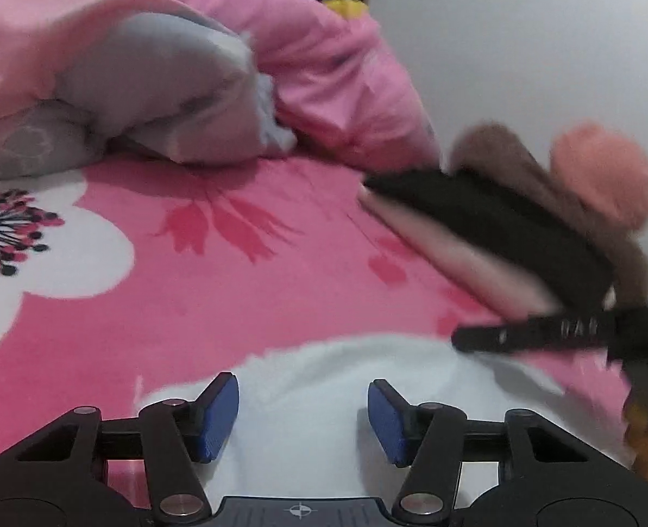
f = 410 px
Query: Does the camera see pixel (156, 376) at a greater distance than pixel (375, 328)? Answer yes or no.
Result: no
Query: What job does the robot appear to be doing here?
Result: Folding or handling cloth items
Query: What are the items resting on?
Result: A bed with a pink floral cover
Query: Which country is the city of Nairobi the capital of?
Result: Nairobi is the capital of Kenya.
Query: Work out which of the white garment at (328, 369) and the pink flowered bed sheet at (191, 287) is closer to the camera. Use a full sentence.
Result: Comparing how far the white garment at (328, 369) and the pink flowered bed sheet at (191, 287) are from the camera, the nearer is the white garment.
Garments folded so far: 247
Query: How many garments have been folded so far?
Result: 247 garments
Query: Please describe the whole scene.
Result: A black gripper with blue pads on its fingers is open over a piece of white cloth on a pink floral bed covering. A rumpled pink and grey heap of bedding lies at the back left, and a pile of black, brown and pinkish fabric items sits on the right. Part of another black gripper reaches in from the right, and a plain pale wall is behind.
